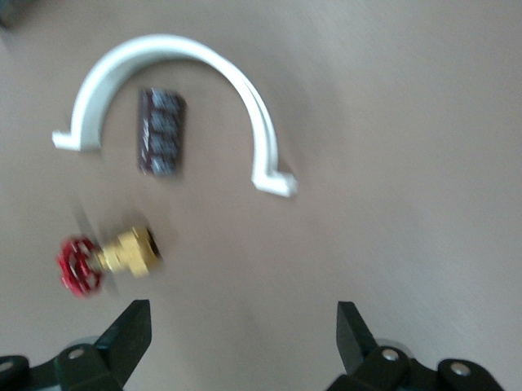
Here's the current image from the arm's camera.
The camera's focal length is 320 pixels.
Suppose the image were accidentally flipped top-to-bottom. On which side of centre would the dark capacitor then be, left or right?
Left.

Is it true that the red wheel is anywhere but the right half of the image?
Yes.

Cutting the photo along a vertical line between the red wheel and the dark capacitor, which half, right or left, would the red wheel end up in?
Left.

